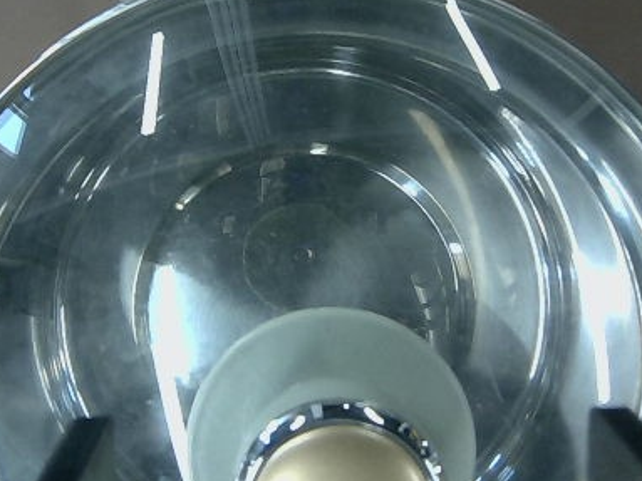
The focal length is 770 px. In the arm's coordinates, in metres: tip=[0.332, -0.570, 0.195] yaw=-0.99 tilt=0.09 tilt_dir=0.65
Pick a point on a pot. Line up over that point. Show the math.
Pot: at (319, 223)
Going straight down, the gripper lands at: (346, 426)
Gap right in the image ≈ -0.001 m
Gap up in the image ≈ 0.028 m
Image right, in the arm's axes = (cos(yaw), sin(yaw)) = (cos(-0.99), sin(-0.99)) = (0.549, -0.836)
Image up, in the arm's axes = (-sin(yaw), cos(yaw)) = (0.836, 0.549)
Move = gap right × image right + gap up × image up = -0.001 × (0.549, -0.836) + 0.028 × (0.836, 0.549) = (0.023, 0.016) m
Goal = tip + move = (0.332, -0.570) + (0.023, 0.016) = (0.355, -0.554) m
Distance to move = √(0.023² + 0.016²) = 0.028 m
Already lined up (within 0.02 m)? 0.028 ≥ 0.02, so no
